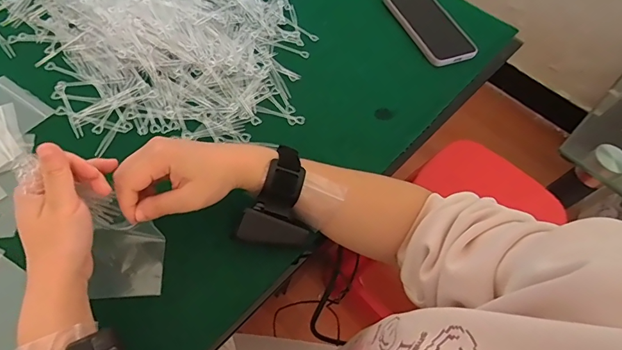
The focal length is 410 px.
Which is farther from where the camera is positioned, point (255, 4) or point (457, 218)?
point (255, 4)

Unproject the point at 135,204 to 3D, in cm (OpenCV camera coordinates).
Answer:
(-15.3, 2.6, 35.1)

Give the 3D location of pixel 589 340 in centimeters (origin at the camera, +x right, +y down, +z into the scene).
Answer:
(14.0, 8.3, 22.5)

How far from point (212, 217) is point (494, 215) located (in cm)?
26.2

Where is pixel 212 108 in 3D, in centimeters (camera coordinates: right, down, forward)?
(-12.0, -8.1, 49.1)

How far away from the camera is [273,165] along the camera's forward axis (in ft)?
1.26

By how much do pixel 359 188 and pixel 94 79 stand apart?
347 millimetres

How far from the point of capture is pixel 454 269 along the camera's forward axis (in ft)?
1.11

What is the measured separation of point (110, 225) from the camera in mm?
362

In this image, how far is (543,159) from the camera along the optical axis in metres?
1.48

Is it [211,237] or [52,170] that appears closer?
[52,170]

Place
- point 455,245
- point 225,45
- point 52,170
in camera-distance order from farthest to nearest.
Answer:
point 225,45 > point 455,245 > point 52,170

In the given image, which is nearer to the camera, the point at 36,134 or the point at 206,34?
the point at 36,134

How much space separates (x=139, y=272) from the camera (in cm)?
40.0

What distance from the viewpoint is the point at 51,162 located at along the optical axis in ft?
1.00

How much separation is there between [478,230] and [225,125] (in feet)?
0.95

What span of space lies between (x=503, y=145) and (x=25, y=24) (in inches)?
56.93

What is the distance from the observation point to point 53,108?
1.507 ft

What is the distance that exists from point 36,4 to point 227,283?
1.518 ft

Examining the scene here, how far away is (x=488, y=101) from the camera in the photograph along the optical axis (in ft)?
5.17

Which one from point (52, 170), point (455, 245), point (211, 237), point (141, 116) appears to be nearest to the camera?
point (52, 170)

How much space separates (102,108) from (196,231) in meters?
0.20

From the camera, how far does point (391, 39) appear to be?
62.6cm
